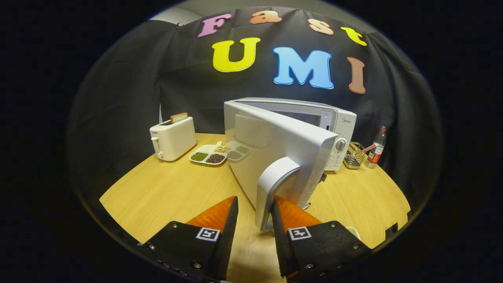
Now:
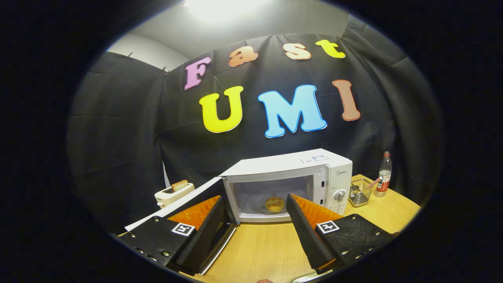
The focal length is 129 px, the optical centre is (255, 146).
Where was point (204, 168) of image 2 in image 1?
[203, 105]
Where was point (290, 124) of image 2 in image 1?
[299, 76]
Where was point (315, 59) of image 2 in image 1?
[336, 36]
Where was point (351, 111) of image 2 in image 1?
[358, 85]
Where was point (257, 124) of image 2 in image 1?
[267, 70]
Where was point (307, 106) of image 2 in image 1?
[319, 67]
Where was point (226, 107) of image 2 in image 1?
[239, 52]
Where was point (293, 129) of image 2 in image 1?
[301, 82]
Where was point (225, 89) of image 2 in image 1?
[242, 38]
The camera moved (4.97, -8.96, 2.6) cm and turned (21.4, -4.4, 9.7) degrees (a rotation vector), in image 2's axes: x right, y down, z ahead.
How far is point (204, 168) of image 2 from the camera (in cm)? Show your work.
In image 1: (203, 105)
Lens distortion: too large to triangulate
Depth by eye ≈ 78.4 cm
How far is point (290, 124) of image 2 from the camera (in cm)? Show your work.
In image 1: (299, 76)
Lens distortion: too large to triangulate
Depth by eye ≈ 65.8 cm
